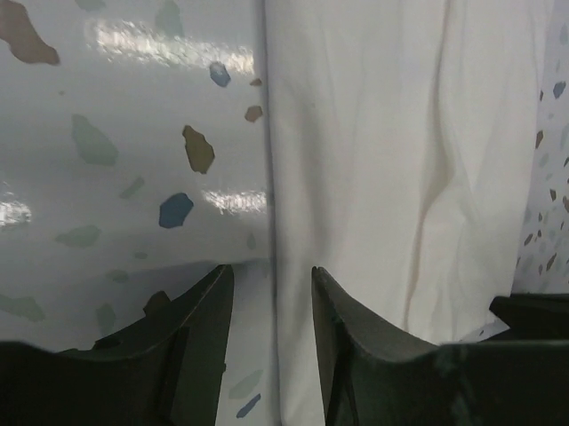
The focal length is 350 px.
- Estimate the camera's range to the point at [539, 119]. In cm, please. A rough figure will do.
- Approx. 26 centimeters.
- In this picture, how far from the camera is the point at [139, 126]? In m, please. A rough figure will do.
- Approx. 0.12 meters.
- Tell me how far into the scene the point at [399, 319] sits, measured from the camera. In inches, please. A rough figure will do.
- Approx. 9 inches.
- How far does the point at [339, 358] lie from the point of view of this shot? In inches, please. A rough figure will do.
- Approx. 3 inches.
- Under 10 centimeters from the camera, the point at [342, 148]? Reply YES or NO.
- NO.
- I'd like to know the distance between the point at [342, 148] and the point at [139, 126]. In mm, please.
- Approx. 95 millimeters.
